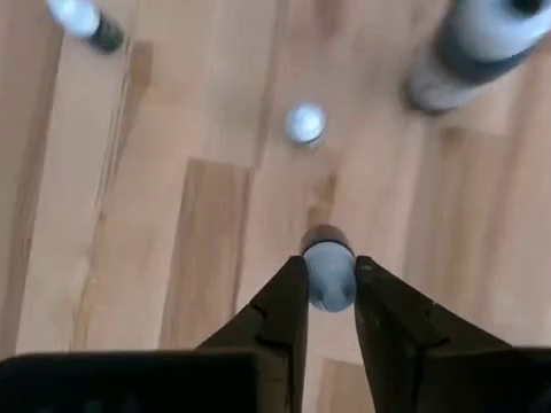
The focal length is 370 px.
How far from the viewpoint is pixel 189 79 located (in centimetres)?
22.0

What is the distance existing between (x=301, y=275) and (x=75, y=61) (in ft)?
0.699

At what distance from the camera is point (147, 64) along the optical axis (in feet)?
0.730

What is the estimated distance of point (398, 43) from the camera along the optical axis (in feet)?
0.679

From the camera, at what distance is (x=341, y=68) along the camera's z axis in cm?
21.1

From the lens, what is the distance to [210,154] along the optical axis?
0.720ft

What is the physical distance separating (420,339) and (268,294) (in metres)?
0.032

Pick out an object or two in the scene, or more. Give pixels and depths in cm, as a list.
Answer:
- small dropper bottle (327, 275): 10.3 cm

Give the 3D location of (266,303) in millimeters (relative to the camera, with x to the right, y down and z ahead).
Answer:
(-2, 20, 75)

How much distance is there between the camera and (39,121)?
230 mm

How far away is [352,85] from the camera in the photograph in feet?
0.689

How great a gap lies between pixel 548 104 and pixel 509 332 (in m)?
0.130

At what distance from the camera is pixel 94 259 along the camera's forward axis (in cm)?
22.8

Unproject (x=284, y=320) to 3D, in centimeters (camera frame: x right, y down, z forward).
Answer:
(0.2, 2.1, 6.8)

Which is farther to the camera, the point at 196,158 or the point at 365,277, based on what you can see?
the point at 196,158

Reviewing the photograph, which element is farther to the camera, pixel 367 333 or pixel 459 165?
pixel 459 165

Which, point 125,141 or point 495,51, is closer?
point 495,51
